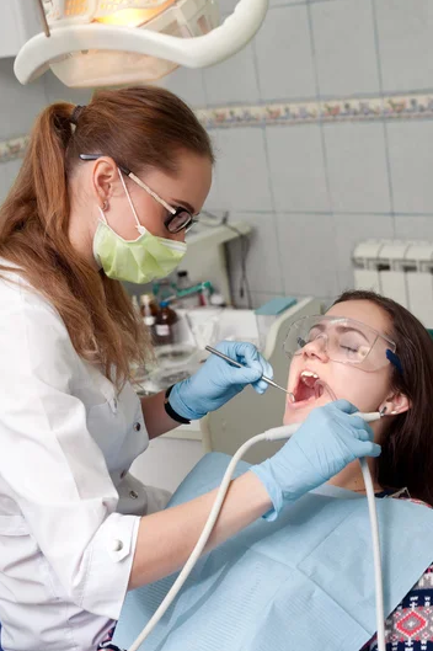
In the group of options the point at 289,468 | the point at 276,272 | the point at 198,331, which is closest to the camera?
the point at 289,468

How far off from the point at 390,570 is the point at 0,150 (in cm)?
213

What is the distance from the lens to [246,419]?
7.92ft

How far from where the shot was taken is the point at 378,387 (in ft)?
5.44

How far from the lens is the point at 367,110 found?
2.76m

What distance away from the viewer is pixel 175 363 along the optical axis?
258cm

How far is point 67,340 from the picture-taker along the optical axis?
4.85ft

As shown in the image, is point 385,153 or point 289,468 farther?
point 385,153

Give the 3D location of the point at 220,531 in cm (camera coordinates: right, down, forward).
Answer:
(1, 32, 136)

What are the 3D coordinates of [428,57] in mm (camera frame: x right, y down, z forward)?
(627, -793, 2579)

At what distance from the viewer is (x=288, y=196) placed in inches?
120

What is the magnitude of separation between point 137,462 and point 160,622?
3.23ft

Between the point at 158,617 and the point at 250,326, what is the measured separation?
146 centimetres

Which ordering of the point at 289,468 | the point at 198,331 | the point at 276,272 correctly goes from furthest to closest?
the point at 276,272, the point at 198,331, the point at 289,468

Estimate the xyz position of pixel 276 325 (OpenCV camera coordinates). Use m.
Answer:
(0.17, 0.00, 2.51)

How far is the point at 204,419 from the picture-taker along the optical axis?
2.25 metres

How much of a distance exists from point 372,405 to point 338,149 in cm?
142

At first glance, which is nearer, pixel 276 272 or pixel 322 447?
pixel 322 447

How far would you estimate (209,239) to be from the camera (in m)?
3.04

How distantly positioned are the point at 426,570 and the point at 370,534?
4.3 inches

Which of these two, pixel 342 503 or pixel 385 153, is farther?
pixel 385 153

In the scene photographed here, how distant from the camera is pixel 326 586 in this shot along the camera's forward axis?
4.62 feet

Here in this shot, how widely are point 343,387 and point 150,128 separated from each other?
593mm
